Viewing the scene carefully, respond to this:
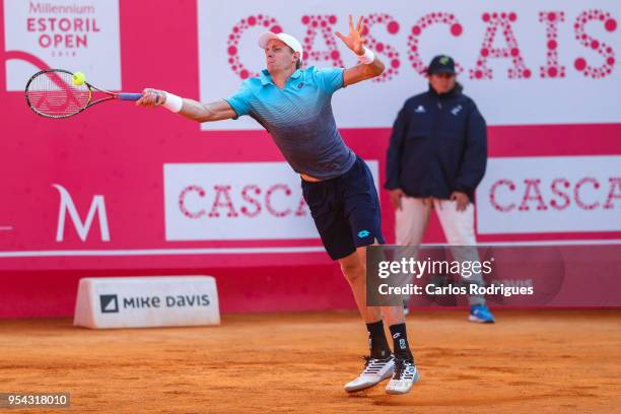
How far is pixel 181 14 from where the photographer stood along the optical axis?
70.0 feet

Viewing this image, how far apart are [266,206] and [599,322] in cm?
320

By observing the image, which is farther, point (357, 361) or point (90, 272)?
point (90, 272)

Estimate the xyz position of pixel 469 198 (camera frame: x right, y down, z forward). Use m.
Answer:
(1.41, -0.08, 20.83)

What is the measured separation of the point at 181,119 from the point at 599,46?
3.98 meters

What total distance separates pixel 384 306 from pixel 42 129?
8.34 metres

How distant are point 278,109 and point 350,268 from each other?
119 cm

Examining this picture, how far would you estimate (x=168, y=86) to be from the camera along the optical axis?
21.2 metres

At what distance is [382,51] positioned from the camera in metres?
21.7

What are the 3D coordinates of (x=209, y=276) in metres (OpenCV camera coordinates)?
(-0.93, 0.64, 21.62)

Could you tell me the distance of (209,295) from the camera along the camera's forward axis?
20922 mm

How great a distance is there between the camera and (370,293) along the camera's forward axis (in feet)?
44.8

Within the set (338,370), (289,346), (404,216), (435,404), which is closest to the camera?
(435,404)

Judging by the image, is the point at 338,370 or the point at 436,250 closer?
the point at 338,370

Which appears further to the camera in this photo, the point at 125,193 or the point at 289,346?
the point at 125,193

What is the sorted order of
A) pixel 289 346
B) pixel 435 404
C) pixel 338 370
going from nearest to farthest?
1. pixel 435 404
2. pixel 338 370
3. pixel 289 346

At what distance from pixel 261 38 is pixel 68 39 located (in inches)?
314

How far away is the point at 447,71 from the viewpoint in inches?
806

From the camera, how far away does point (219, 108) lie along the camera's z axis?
12.6 metres

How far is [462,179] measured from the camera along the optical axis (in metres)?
20.7

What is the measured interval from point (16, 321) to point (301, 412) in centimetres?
1004

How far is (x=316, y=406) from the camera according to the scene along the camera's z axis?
12.2 meters

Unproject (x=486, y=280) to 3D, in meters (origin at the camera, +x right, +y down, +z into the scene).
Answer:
(1.66, 0.69, 22.17)
